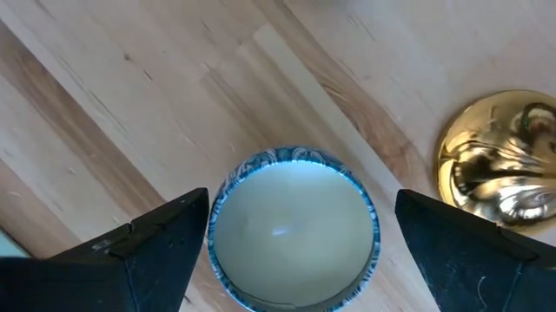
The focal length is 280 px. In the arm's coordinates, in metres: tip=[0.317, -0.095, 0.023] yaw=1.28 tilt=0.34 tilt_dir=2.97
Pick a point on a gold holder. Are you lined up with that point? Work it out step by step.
Gold holder: at (499, 160)
Going straight down, the gripper lands at: (305, 207)
Gap right in the image ≈ 0.081 m
Gap up in the image ≈ 0.018 m
Image right, in the arm's axes = (cos(yaw), sin(yaw)) = (cos(1.28), sin(1.28)) = (0.287, 0.958)
Image up, in the arm's axes = (-sin(yaw), cos(yaw)) = (-0.958, 0.287)
Move = gap right × image right + gap up × image up = 0.081 × (0.287, 0.958) + 0.018 × (-0.958, 0.287) = (0.006, 0.083) m
New position = tip + move = (0.317, -0.095) + (0.006, 0.083) = (0.323, -0.012) m
Length of the move = √(0.006² + 0.083²) = 0.083 m
Lined up (within 0.02 m)? 0.083 ≥ 0.02, so no
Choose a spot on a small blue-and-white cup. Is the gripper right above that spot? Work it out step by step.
Small blue-and-white cup: at (294, 227)
Going straight down, the gripper lands at: (305, 207)
Gap right in the image ≈ -0.004 m
Gap up in the image ≈ -0.007 m
Image right, in the arm's axes = (cos(yaw), sin(yaw)) = (cos(1.28), sin(1.28)) = (0.287, 0.958)
Image up, in the arm's axes = (-sin(yaw), cos(yaw)) = (-0.958, 0.287)
Move = gap right × image right + gap up × image up = -0.004 × (0.287, 0.958) + (-0.007) × (-0.958, 0.287) = (0.006, -0.006) m
New position = tip + move = (0.317, -0.095) + (0.006, -0.006) = (0.323, -0.101) m
Length of the move = √(0.006² + (-0.006)²) = 0.008 m
Lined up (within 0.02 m)? 0.008 < 0.02, so yes
